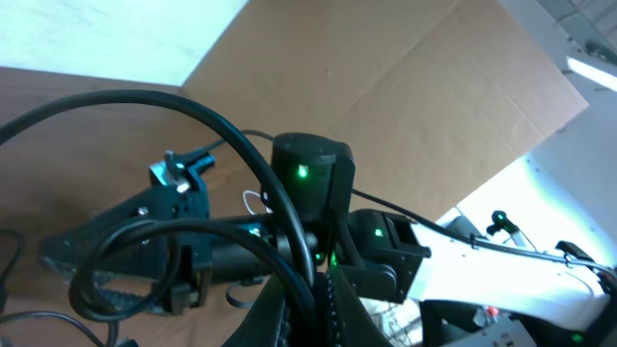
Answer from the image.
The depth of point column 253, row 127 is 94 cm.
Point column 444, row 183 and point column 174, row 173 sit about 76 cm from each other.
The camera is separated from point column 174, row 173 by 28 cm.
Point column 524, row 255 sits 28 cm from the camera.
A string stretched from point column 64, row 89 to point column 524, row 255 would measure 77 cm.
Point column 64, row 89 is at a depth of 59 cm.
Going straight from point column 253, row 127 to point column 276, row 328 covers 91 cm.
